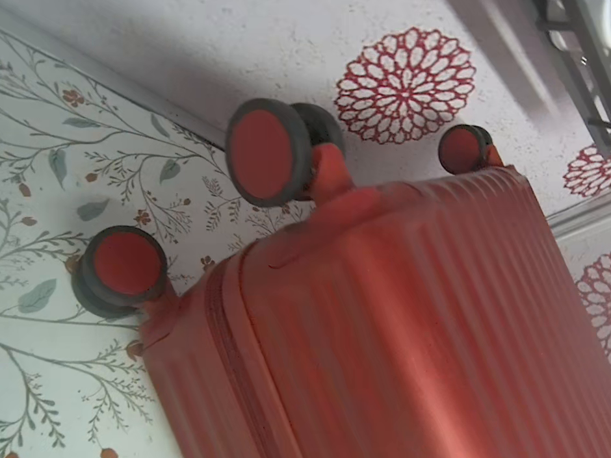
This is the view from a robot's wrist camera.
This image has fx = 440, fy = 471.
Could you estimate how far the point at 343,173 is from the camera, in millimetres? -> approximately 237 mm
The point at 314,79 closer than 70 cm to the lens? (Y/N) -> Y
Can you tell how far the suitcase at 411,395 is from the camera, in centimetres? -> approximately 20.2 cm
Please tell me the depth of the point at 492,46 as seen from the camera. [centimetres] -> approximately 47.1 cm
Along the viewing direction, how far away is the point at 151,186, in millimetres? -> approximately 431 mm
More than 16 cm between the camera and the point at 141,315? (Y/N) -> Y
